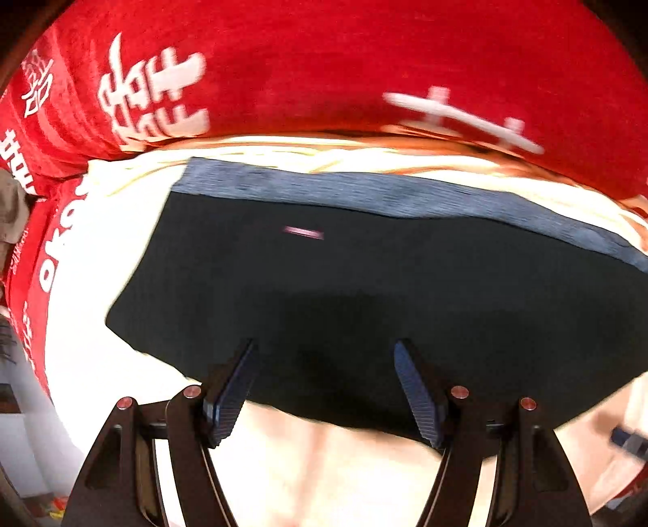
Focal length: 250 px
depth separation the spot at pixel (517, 424) to the spot at pixel (492, 115): 0.08 meters
viewer distance to the spot at pixel (415, 175): 0.21 meters
camera range to the spot at pixel (261, 281): 0.18 meters
the spot at pixel (366, 353) depth from viewpoint: 0.16 meters
the spot at pixel (331, 278) depth estimate: 0.18 meters
the spot at pixel (415, 175) to the spot at pixel (261, 281) dist: 0.17 meters
the spot at pixel (517, 349) depth (from camera): 0.14 meters
Euclidean distance the spot at pixel (366, 353) to the spot at pixel (331, 278): 0.06 meters
